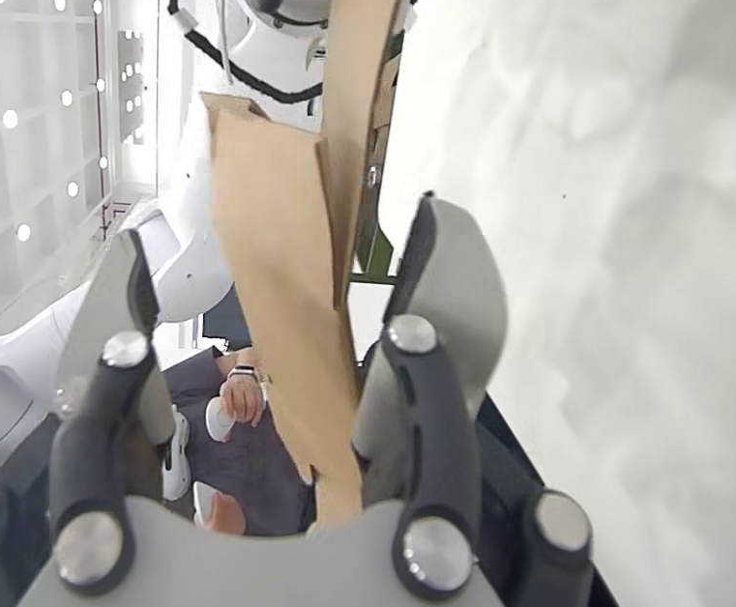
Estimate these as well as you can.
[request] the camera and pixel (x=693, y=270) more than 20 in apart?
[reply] no
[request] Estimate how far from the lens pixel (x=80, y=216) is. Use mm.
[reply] It's about 6371 mm away.
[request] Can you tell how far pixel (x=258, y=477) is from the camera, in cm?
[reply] 90.4 cm from the camera.
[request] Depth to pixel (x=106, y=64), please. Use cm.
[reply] Around 620.7 cm.
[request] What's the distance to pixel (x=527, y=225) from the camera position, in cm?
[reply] The depth is 34.1 cm.
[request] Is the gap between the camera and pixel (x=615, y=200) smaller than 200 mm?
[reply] no
